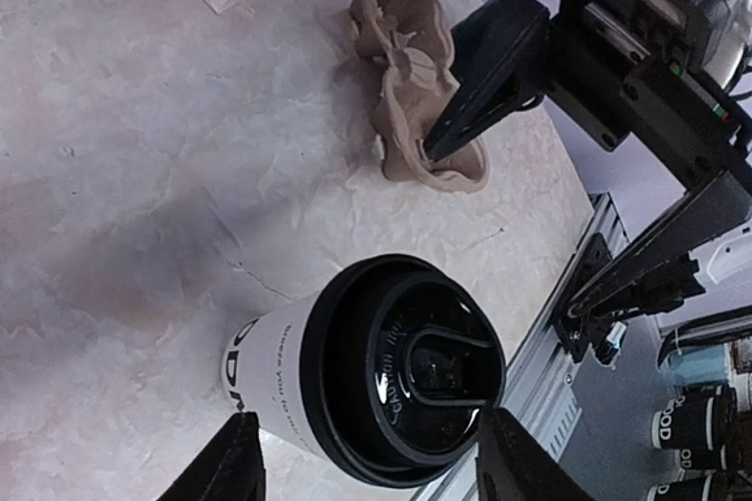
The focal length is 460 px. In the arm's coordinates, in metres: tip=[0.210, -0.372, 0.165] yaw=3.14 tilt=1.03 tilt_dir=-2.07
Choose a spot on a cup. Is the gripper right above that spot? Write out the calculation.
Cup: pixel (372, 372)
Going straight down, the gripper lands at: (177, 401)
Error right in the image ≈ 0.024 m
Error up in the image ≈ 0.015 m
Image right, in the arm's axes = (cos(yaw), sin(yaw)) = (cos(3.14), sin(3.14)) = (-1.000, 0.002)
Image up, in the arm's axes = (-sin(yaw), cos(yaw)) = (-0.002, -1.000)
Move = error right × image right + error up × image up = 0.024 × (-1.000, 0.002) + 0.015 × (-0.002, -1.000) = (-0.024, -0.015) m
New position = tip + move = (0.210, -0.372) + (-0.024, -0.015) = (0.186, -0.387) m
Distance to move = √((-0.024)² + (-0.015)²) = 0.028 m
Lined up (within 0.02 m)? 0.028 ≥ 0.02, so no
